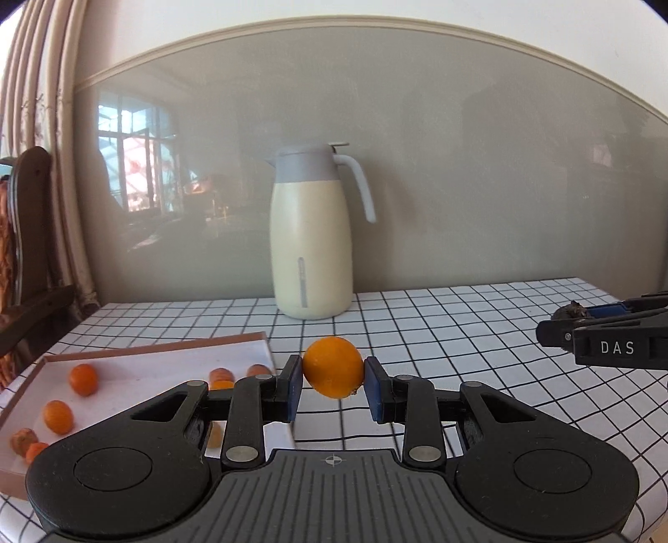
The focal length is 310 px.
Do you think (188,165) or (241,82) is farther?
(188,165)

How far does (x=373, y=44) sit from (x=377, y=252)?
43.7 centimetres

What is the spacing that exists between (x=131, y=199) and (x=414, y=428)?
71.4 cm

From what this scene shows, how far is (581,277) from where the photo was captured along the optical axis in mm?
646

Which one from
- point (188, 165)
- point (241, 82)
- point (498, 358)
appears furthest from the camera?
point (188, 165)

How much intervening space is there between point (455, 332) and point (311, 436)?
10.75 inches

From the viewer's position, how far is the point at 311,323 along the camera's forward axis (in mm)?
494

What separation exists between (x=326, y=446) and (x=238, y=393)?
0.663ft

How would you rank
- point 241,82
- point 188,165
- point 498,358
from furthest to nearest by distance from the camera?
point 188,165 → point 241,82 → point 498,358

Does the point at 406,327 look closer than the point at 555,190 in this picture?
Yes

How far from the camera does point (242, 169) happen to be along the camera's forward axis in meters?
0.558

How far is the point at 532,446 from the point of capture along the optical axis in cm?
5.5

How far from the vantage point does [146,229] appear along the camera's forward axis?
0.587 meters

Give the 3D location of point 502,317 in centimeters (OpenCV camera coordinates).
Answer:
(28.2, 4.9, 46.9)

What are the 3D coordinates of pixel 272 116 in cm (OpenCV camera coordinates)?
(-11.7, -32.8, 52.6)

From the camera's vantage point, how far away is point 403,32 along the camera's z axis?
467mm

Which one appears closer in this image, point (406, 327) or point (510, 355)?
point (510, 355)

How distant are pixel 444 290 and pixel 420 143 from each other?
29.5 centimetres

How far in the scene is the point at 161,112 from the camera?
0.506m

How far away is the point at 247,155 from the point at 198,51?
27.6 centimetres

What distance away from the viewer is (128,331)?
46.6 centimetres

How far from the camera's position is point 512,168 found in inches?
22.16

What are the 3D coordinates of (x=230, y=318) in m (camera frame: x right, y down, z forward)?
(-0.179, 0.051, 0.519)
